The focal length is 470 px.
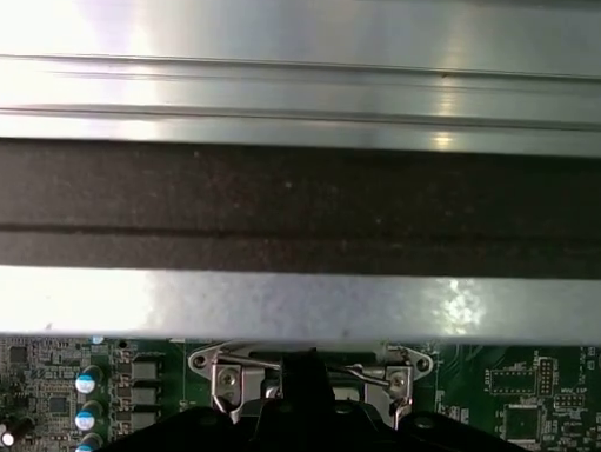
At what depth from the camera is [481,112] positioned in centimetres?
22.6

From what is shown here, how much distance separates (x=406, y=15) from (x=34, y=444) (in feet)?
0.82

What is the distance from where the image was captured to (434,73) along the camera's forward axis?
0.730 ft

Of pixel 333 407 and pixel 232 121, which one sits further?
pixel 232 121

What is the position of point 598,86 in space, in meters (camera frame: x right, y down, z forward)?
(0.144, -0.068, 0.229)

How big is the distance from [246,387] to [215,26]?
161 mm

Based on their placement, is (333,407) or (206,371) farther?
(206,371)

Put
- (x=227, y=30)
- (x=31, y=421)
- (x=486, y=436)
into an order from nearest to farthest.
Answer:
(x=486, y=436) < (x=31, y=421) < (x=227, y=30)

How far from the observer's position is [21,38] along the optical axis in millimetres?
206

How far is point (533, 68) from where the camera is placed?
22.5 cm

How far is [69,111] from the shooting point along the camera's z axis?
0.691ft

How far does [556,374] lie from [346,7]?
189mm

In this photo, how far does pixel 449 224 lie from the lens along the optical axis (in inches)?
1.74

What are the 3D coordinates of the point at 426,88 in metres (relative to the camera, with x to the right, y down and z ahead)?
(0.060, -0.065, 0.223)

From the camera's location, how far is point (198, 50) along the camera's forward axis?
0.21 m

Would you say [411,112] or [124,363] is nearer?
[124,363]

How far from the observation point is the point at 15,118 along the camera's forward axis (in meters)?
0.21

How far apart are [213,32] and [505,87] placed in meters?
0.14

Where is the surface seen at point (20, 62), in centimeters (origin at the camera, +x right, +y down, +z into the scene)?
(-13.0, -7.6, 20.7)

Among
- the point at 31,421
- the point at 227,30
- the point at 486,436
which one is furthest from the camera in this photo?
the point at 227,30

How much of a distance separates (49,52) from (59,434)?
170 millimetres

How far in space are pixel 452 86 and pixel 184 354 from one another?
173 millimetres

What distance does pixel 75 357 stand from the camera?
0.620 feet
